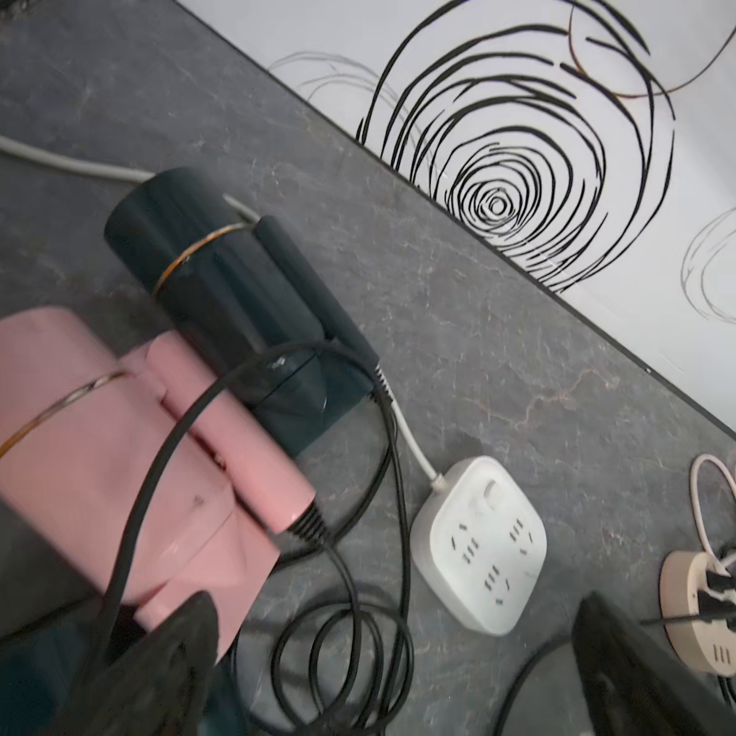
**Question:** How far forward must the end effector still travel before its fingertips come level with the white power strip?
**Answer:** approximately 154 mm

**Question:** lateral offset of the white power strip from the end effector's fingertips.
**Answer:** 58 mm to the right

